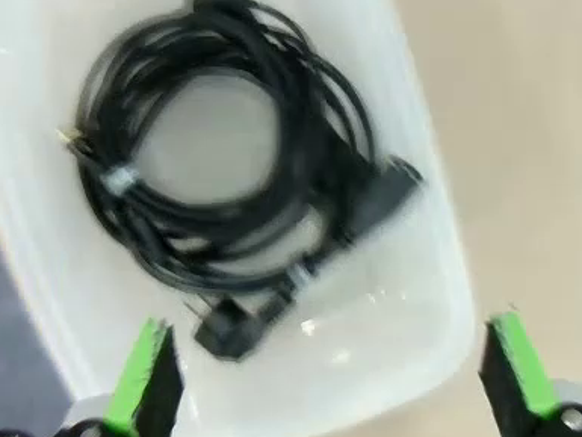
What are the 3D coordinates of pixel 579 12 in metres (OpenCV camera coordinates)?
(0.229, -0.163, 0.372)

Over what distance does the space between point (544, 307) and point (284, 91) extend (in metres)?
0.267

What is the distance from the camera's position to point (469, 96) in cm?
37.4

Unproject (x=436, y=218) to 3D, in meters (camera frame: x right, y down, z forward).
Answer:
(0.073, 0.000, 0.269)

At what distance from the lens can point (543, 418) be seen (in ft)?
0.314

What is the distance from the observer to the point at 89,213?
13.31 inches

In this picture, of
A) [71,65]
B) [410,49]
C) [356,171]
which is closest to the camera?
[356,171]

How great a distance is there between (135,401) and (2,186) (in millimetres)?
185

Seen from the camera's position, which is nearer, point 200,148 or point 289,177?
point 289,177

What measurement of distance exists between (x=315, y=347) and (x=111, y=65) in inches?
9.25

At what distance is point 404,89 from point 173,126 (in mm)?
163

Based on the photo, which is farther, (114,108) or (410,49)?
(410,49)

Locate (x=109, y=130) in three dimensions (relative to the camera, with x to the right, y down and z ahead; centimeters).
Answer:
(-11.0, -5.2, 31.6)

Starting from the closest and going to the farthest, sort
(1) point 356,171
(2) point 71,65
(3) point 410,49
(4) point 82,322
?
(4) point 82,322
(1) point 356,171
(2) point 71,65
(3) point 410,49

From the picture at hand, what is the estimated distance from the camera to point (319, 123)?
1.027 feet

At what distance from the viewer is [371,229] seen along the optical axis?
0.281 metres

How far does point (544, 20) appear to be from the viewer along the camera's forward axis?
0.371 m

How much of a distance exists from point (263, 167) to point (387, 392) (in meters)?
0.166

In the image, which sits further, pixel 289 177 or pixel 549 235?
pixel 549 235

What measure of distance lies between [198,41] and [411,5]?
156 millimetres

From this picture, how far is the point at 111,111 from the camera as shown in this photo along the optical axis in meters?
0.315

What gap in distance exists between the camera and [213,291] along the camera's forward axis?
0.318 meters

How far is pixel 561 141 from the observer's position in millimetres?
383
